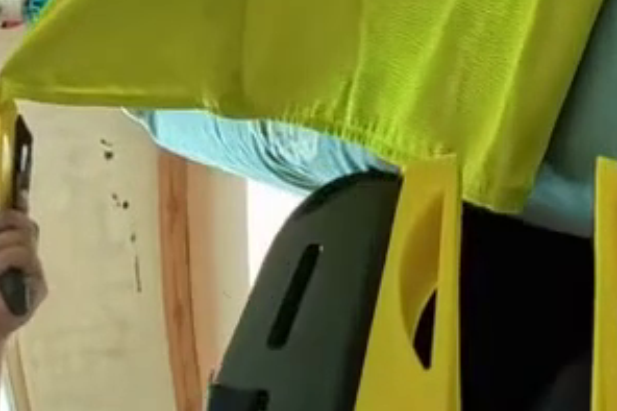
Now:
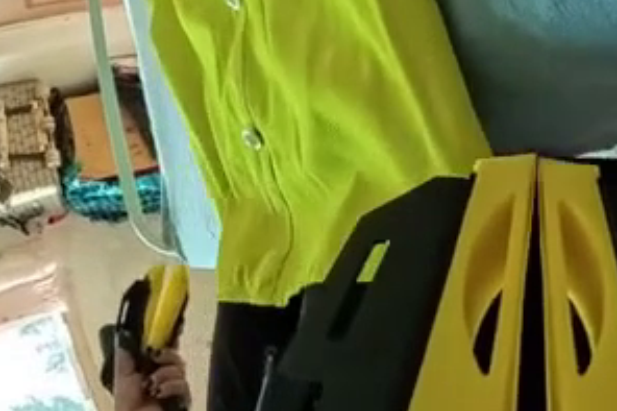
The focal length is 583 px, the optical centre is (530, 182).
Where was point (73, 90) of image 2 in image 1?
out of view
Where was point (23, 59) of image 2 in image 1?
out of view
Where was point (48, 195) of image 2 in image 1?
out of view
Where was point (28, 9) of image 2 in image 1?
out of view
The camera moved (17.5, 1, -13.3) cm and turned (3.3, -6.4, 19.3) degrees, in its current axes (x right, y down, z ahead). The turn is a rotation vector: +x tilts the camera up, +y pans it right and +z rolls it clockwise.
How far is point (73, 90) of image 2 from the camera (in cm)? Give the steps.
In image 1: out of view, so can't triangulate
Estimated depth ≈ 196.9 cm
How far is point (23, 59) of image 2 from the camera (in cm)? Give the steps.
In image 1: out of view, so can't triangulate
Estimated depth ≈ 160.1 cm
